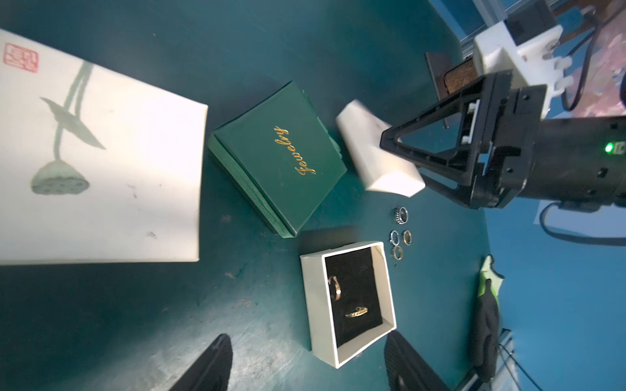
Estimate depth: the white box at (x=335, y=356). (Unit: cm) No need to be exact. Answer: 17 centimeters
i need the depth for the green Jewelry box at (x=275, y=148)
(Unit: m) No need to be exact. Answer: 0.16 meters
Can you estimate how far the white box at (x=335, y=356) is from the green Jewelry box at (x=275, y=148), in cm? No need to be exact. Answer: 15 centimeters
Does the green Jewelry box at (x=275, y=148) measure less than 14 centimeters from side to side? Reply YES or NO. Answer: YES
